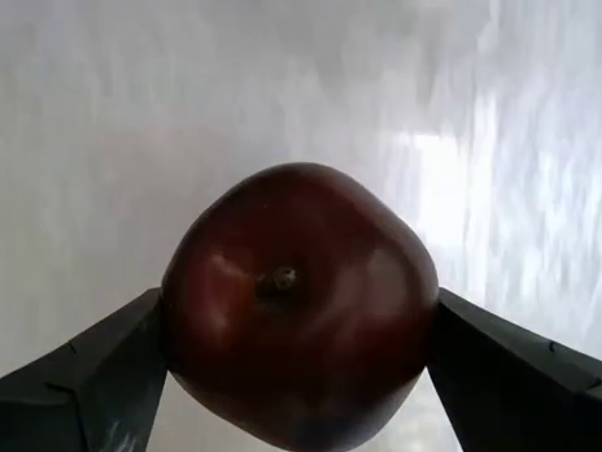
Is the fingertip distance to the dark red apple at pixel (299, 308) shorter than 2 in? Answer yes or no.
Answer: yes
